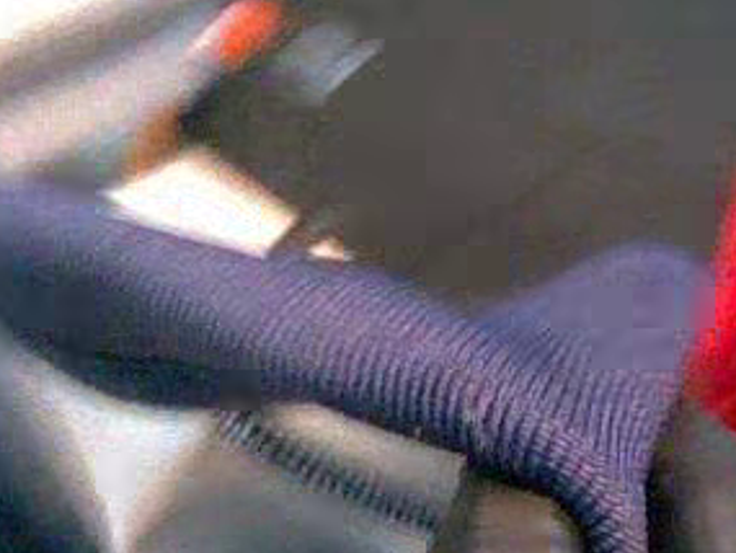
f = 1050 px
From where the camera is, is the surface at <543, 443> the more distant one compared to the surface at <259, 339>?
no
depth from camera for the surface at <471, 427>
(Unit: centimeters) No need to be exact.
7 cm
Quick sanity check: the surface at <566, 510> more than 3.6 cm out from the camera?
yes
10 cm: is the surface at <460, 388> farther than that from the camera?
no
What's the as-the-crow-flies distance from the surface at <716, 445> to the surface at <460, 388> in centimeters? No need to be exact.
2 cm
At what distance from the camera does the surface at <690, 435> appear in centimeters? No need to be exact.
7 cm
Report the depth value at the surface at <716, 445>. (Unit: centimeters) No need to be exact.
7 cm
